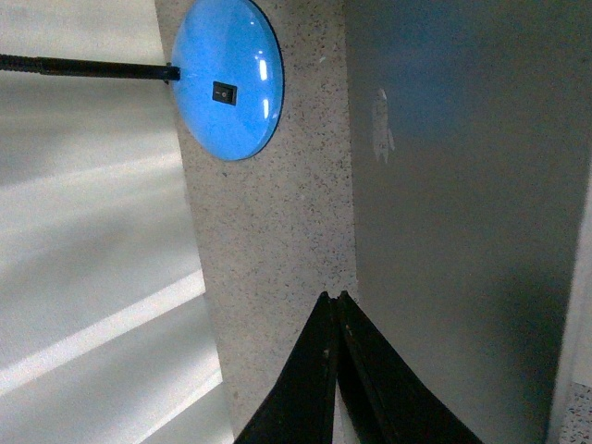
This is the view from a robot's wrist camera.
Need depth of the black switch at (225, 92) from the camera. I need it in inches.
Approximately 11.5 in
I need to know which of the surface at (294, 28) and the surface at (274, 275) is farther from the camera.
The surface at (274, 275)
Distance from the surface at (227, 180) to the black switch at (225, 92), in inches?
Approximately 4.2 in
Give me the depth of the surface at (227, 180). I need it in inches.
Approximately 14.8 in
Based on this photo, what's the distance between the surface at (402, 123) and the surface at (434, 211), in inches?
Approximately 2.3 in
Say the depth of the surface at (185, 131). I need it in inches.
Approximately 16.0 in
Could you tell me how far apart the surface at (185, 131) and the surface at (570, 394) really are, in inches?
Approximately 15.6 in
